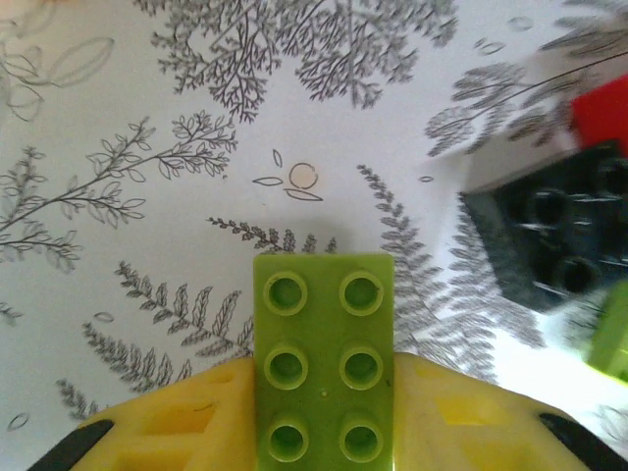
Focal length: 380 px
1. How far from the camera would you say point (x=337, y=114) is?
104 mm.
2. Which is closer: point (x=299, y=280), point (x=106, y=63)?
Point (x=299, y=280).
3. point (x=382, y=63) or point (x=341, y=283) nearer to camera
Point (x=341, y=283).
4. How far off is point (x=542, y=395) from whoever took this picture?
107 mm.
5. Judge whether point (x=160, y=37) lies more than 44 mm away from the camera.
Yes.
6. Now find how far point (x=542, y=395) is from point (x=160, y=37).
145 mm.
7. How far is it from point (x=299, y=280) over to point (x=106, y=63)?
81 mm.
